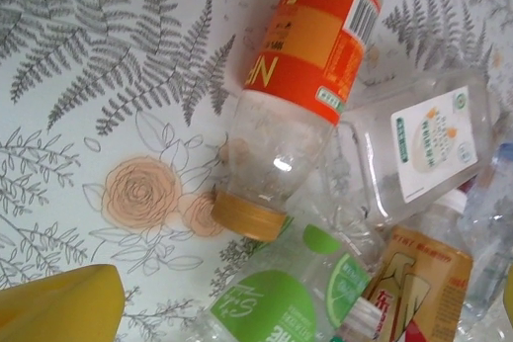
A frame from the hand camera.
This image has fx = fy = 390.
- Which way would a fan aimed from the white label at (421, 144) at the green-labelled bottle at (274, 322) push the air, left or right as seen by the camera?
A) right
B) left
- B
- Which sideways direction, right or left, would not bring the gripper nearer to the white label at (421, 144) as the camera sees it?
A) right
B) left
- B
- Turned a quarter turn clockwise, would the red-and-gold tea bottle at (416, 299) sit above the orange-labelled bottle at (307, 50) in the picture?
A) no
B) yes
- A
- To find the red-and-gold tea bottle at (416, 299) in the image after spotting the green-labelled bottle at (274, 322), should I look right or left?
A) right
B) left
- A
